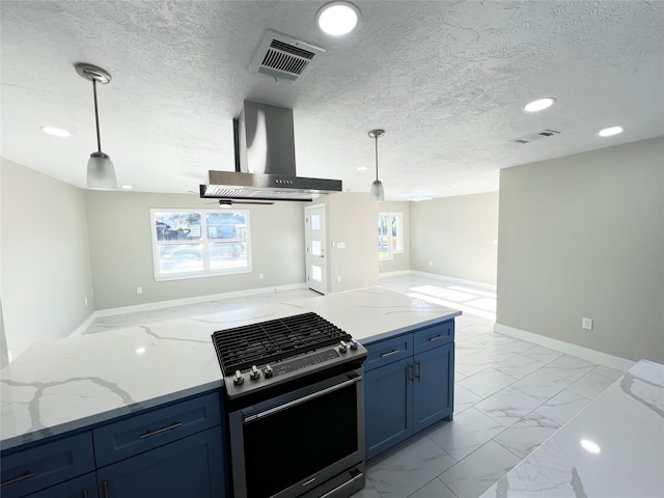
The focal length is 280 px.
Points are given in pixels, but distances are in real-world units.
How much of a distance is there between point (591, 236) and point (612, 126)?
1.29 meters

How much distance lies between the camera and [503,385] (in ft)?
8.95

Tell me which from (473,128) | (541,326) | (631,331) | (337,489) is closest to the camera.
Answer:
(337,489)

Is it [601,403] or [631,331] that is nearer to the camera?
[601,403]

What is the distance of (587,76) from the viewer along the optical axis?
1.50 meters

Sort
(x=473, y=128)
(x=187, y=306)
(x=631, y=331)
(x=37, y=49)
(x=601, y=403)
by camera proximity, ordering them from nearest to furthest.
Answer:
(x=601, y=403) < (x=37, y=49) < (x=473, y=128) < (x=631, y=331) < (x=187, y=306)

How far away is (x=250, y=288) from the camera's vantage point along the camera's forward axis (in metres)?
6.40

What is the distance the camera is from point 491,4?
1014mm

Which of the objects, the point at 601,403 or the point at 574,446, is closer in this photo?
the point at 574,446

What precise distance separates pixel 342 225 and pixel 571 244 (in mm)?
3785

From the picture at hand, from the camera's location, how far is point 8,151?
2.53 meters

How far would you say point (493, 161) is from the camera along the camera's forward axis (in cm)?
341

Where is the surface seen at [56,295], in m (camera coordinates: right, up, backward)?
(-3.58, -0.60, -3.61)

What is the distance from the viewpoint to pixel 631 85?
1.61 m

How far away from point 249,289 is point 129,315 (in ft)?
7.41

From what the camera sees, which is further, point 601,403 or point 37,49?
point 37,49

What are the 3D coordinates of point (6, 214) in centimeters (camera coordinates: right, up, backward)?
(-312, 33, -266)

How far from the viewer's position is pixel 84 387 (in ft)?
3.94

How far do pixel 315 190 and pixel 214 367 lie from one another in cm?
116

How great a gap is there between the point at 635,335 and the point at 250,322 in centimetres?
375

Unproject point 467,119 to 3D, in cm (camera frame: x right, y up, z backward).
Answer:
(103, 98, -211)

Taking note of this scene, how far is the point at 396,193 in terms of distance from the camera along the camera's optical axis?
20.4 feet

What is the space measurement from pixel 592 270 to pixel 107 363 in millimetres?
4355
